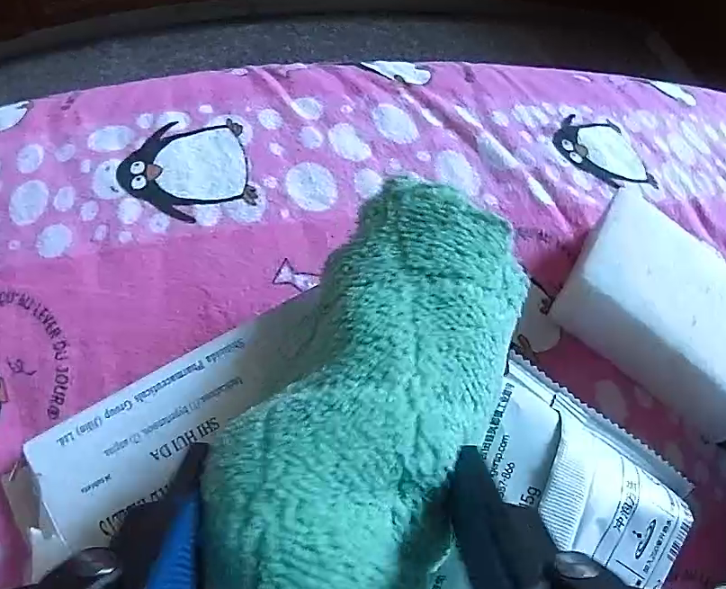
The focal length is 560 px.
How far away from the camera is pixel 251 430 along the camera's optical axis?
0.103 meters

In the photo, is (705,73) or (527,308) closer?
(527,308)

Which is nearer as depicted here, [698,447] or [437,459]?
[437,459]

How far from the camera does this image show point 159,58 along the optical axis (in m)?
1.009

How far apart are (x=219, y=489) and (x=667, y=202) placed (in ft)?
0.785

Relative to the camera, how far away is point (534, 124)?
0.247 meters

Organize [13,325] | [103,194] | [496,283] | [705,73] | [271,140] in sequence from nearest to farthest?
1. [496,283]
2. [13,325]
3. [103,194]
4. [271,140]
5. [705,73]

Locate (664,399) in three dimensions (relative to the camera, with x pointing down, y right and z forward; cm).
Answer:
(3.6, 10.9, 17.6)

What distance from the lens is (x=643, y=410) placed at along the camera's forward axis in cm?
18.0

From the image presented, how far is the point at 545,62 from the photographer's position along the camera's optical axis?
1.210 metres

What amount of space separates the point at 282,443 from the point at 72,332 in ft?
0.327

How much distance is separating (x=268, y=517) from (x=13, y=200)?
16.7 cm

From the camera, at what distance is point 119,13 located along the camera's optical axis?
3.170 feet

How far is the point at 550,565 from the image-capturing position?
7.4cm

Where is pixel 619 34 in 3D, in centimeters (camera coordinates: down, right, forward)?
(-76.1, 74.8, 136.5)

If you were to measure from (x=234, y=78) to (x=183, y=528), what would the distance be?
0.658 feet

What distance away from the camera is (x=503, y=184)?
0.222 metres

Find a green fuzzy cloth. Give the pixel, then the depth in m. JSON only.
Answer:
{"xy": [368, 424], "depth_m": 0.104}
